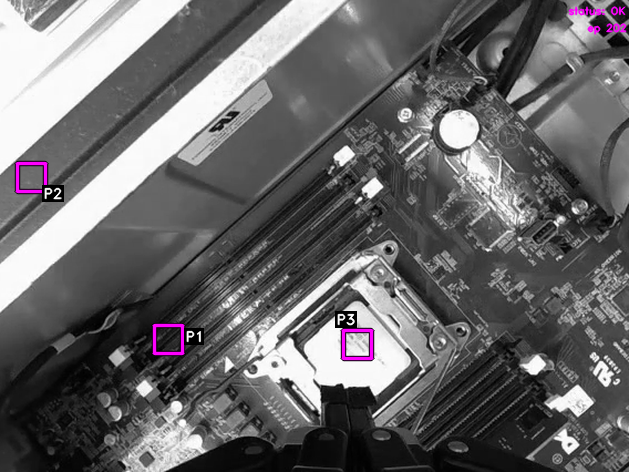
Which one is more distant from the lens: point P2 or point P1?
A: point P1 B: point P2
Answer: A
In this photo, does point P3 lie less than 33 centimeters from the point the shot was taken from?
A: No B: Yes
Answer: B
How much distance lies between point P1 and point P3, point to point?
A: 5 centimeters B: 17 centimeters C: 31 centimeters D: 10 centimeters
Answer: D
